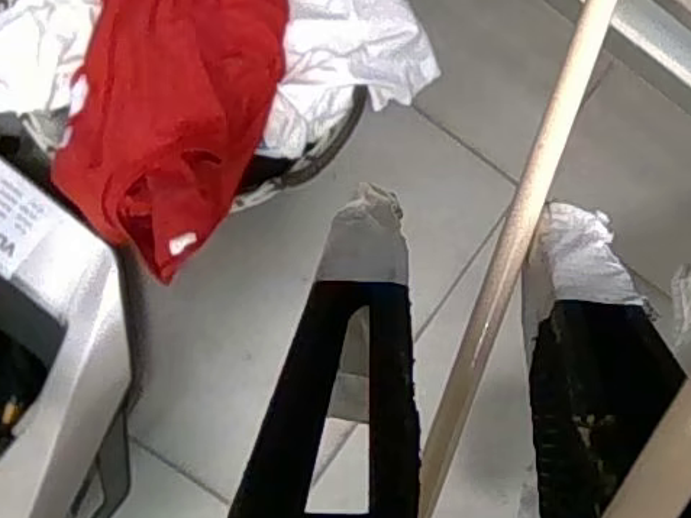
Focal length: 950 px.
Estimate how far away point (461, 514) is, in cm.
143.6
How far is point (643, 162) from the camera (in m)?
1.45
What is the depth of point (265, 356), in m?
1.37
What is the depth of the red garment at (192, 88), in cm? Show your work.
Actual span ≈ 19.5 cm
Edge pixels: (84, 65), (270, 105)
Apparent span = √((270 − 84)² + (105 − 65)²) = 190 px
Distance from the camera = focal length × actual span / apparent span = 950 × 19.5 / 190 = 97.5 cm
